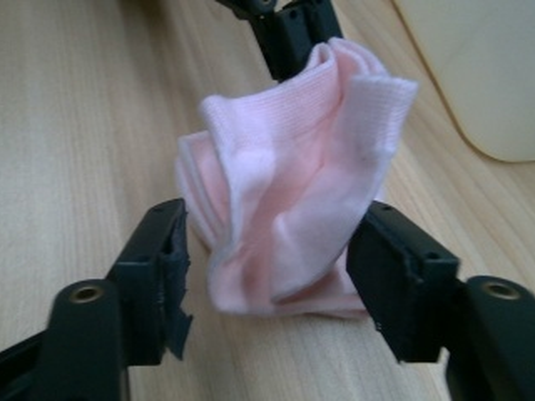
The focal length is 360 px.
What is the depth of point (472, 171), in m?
0.197
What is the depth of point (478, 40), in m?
0.186
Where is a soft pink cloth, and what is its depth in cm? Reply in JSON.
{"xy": [280, 172], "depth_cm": 9.6}
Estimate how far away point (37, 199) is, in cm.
14.6
